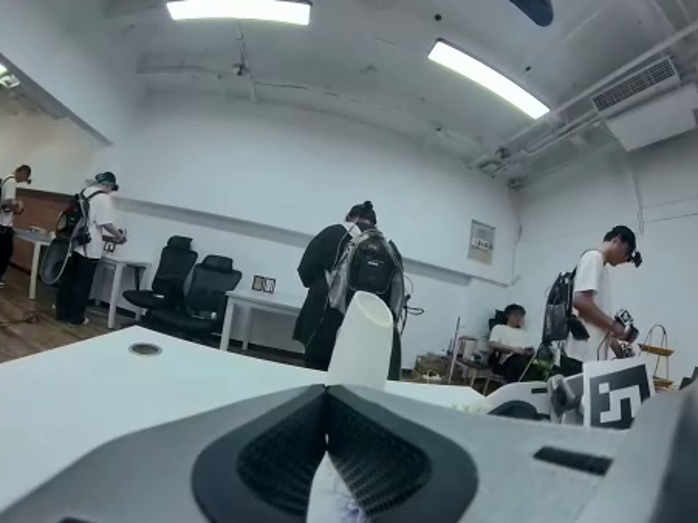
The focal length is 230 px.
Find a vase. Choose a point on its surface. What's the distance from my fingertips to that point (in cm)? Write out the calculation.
Where the fingertips would meet: at (342, 382), depth ~ 11.0 cm
Vase: at (366, 339), depth ~ 25.2 cm
Ahead = object depth - fingertip depth = 25.2 - 11.0 = 14.2 cm
Right of the fingertips ~ 3.6 cm
Down from the fingertips ~ 1.8 cm
Total distance = sqrt(ahead**2 + right**2 + down**2) = sqrt(14.2**2 + 3.6**2 + 1.8**2) = 14.8 cm
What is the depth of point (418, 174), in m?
2.74
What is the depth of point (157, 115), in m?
2.35
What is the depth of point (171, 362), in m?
0.39
